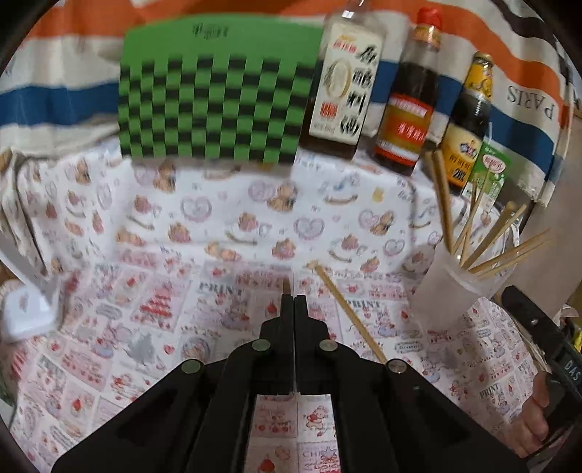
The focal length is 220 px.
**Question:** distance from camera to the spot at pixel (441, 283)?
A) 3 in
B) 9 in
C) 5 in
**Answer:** B

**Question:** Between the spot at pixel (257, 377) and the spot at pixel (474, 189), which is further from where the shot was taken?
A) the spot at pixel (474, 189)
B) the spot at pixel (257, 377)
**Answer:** A

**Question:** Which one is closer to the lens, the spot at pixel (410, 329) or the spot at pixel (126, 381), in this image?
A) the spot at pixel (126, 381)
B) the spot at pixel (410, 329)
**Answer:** A

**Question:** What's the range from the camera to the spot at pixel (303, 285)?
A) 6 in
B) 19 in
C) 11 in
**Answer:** C

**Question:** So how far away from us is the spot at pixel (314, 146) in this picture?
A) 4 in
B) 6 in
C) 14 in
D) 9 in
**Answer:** D

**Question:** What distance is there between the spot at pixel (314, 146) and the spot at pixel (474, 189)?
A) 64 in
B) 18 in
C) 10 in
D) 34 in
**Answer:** C

